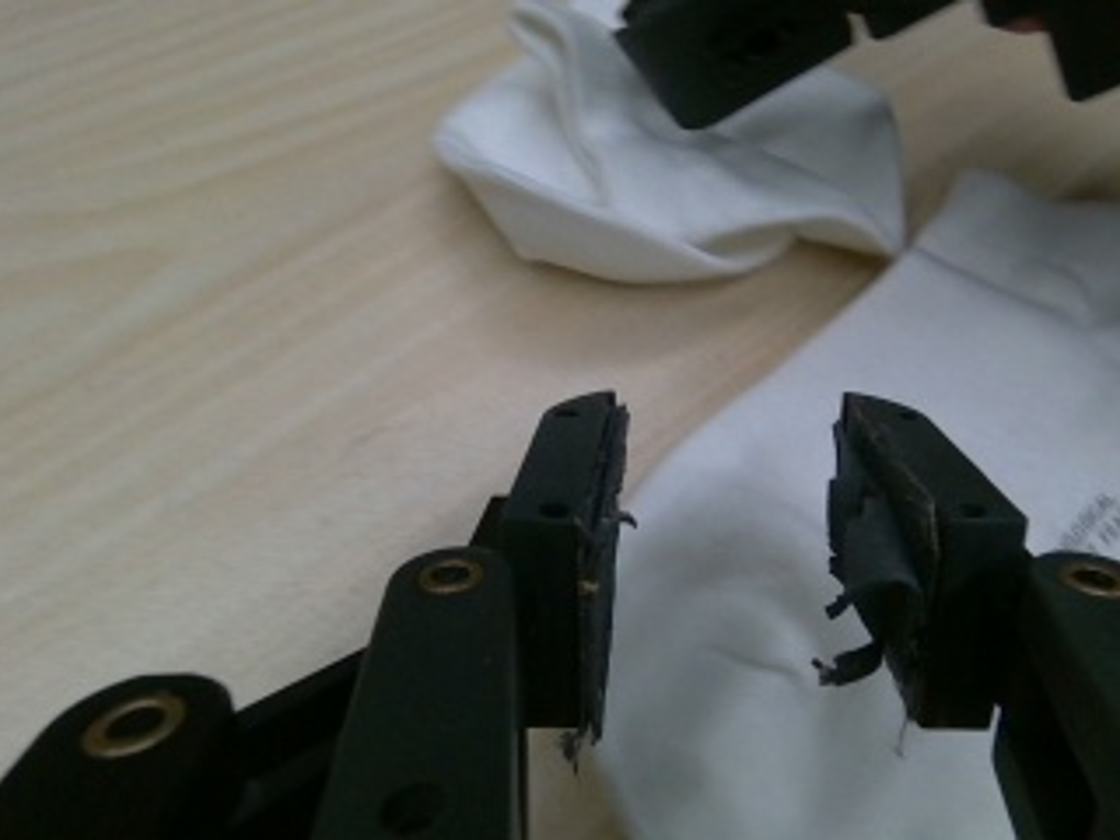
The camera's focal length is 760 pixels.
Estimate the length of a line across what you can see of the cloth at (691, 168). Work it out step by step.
Real size ≈ 10.2 cm
Edge pixels: (455, 111), (901, 219)
Apparent size = √((901 − 455)² + (219 − 111)²) = 459 px
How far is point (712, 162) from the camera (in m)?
0.16
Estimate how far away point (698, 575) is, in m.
0.13
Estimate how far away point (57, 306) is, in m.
0.14
